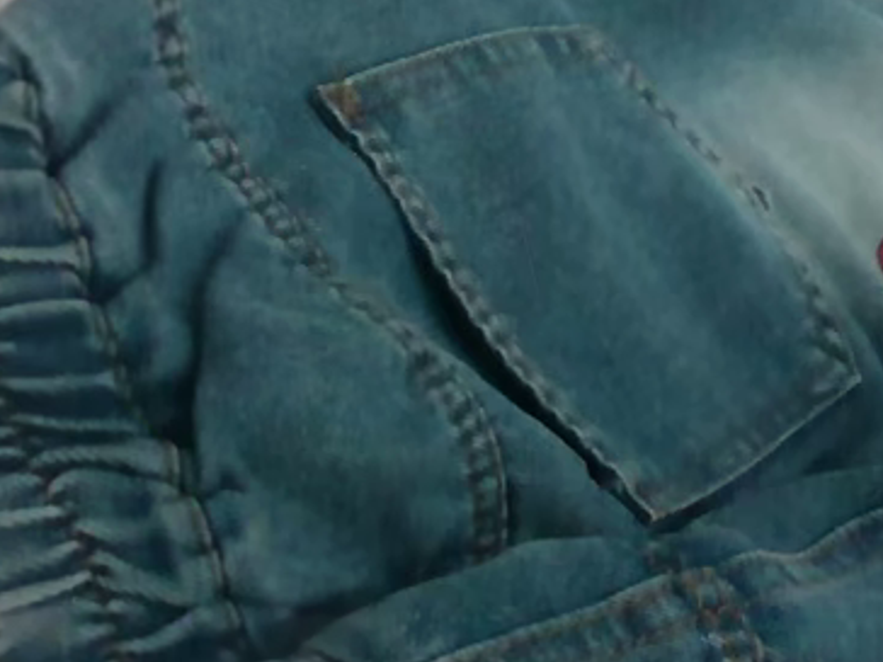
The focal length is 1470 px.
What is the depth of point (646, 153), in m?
0.376
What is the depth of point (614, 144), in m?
0.370
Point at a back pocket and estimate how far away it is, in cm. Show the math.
Position in the image: (627, 277)
Opposite edges: (462, 42), (760, 459)
Apparent span = sqrt((760 - 462)**2 + (459 - 42)**2) = 513 px
True span ~ 12.0 cm
Depth = focal length * true span / apparent span = 1470 * 12.0 / 513 = 34.4 cm
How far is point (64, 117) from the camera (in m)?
0.255
